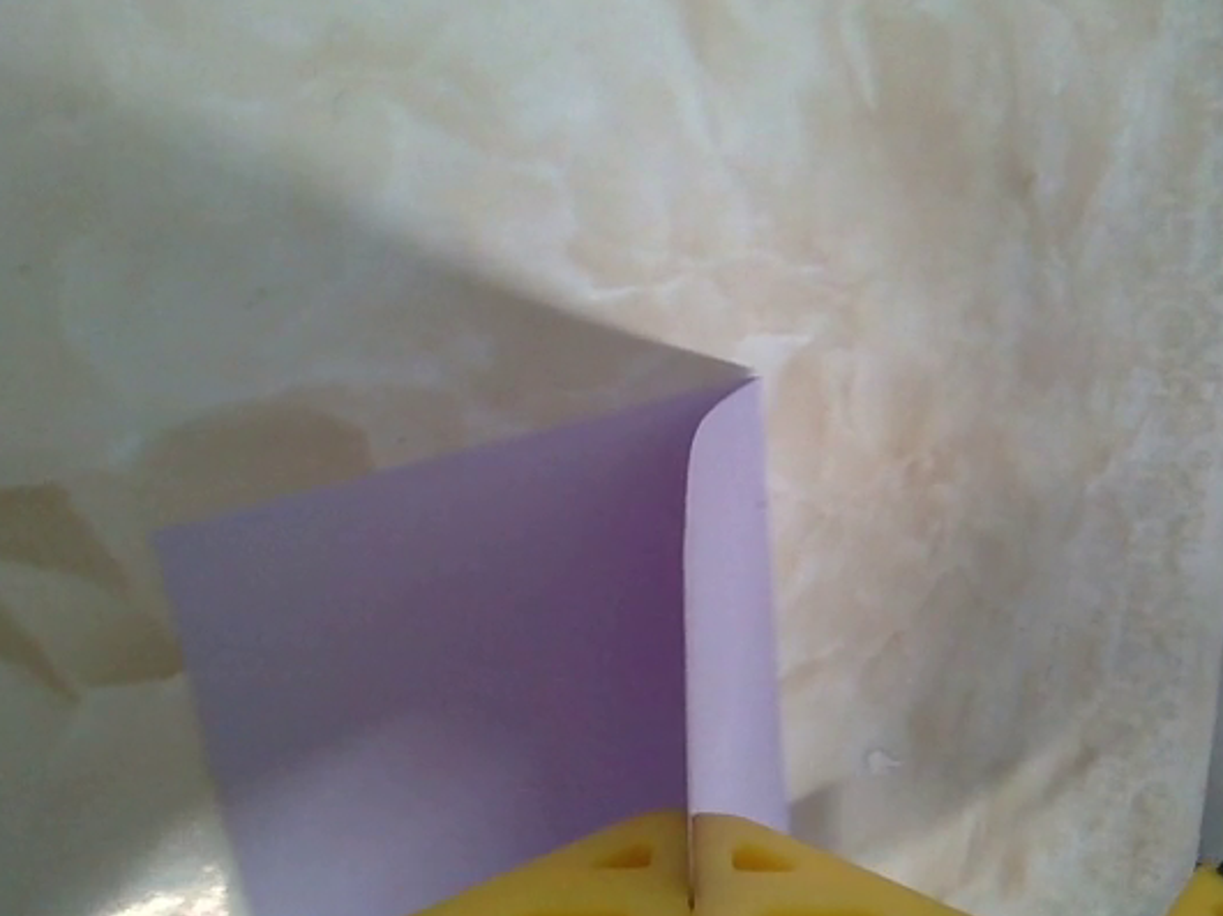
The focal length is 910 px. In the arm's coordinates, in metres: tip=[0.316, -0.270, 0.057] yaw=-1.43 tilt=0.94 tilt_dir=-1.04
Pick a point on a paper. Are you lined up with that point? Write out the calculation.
Paper: pixel (476, 658)
Going straight down, the gripper lands at: (450, 764)
Gap right in the picture ≈ 0.004 m
Gap up in the picture ≈ 0.014 m
Picture right, in the arm's axes = (cos(yaw), sin(yaw)) = (cos(-1.43), sin(-1.43)) = (0.140, -0.990)
Picture up, in the arm's axes = (-sin(yaw), cos(yaw)) = (0.990, 0.140)
Move = gap right × picture right + gap up × picture up = 0.004 × (0.140, -0.990) + 0.014 × (0.990, 0.140) = (0.014, -0.002) m
Target = tip + move = (0.316, -0.270) + (0.014, -0.002) = (0.330, -0.272) m
Length of the move = √(0.014² + (-0.002)²) = 0.014 m
Lined up (within 0.02 m)? 0.014 < 0.02, so yes
